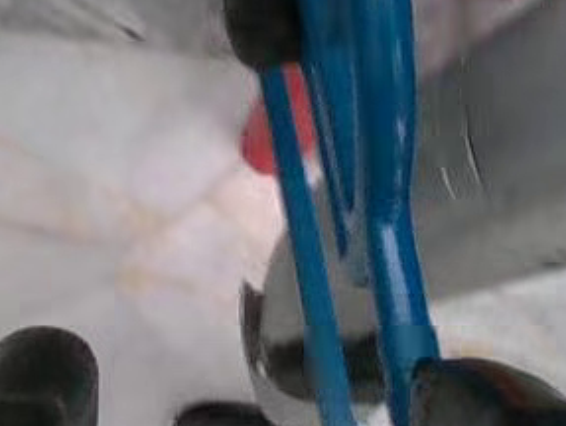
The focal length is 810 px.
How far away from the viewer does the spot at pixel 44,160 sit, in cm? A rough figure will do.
Depth: 86 centimeters.
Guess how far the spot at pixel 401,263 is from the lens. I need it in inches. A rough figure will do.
Its depth is about 5 inches.
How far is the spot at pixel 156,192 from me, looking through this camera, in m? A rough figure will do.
0.87 meters from the camera.
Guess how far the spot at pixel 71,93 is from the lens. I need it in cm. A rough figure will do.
It's 90 centimeters away.
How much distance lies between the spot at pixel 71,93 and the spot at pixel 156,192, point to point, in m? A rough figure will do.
My estimate is 0.15 meters.
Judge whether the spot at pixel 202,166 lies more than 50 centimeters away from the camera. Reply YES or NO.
YES
